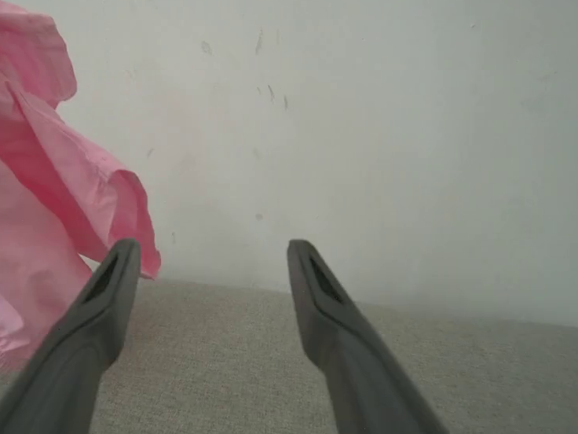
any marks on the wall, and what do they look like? small dark scuffs and smudges
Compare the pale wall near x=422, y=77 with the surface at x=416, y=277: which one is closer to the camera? The pale wall near x=422, y=77 is closest.
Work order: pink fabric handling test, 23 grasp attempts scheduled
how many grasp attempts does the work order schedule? The work order schedules 23 grasp attempts.
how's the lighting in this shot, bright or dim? fairly dim and soft
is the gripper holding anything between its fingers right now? no, nothing between them
